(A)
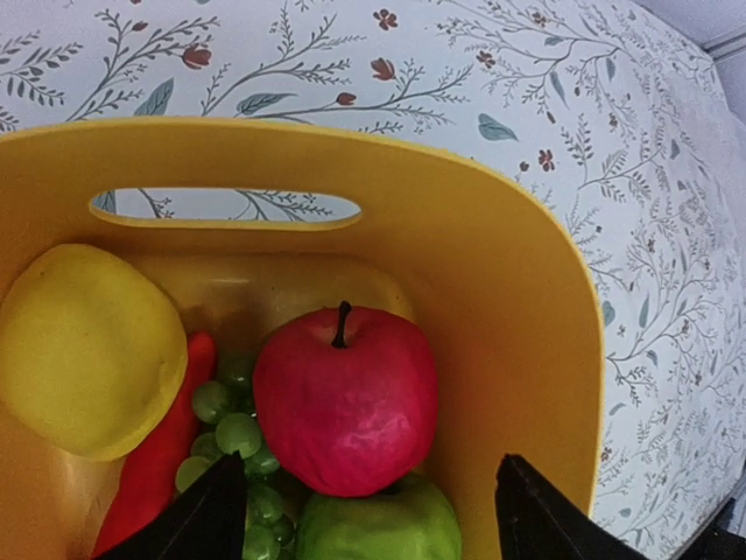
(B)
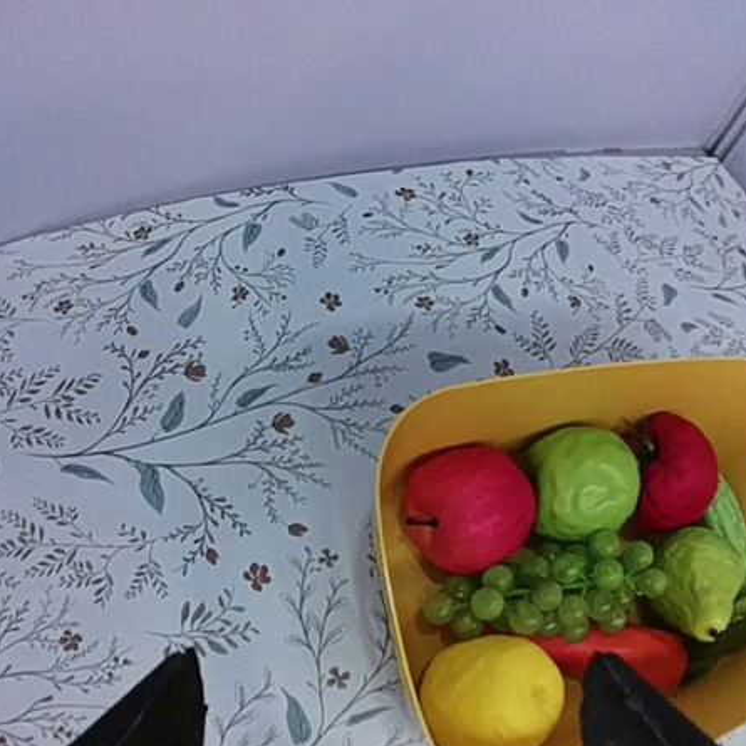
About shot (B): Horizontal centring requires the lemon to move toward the left.
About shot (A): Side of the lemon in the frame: left.
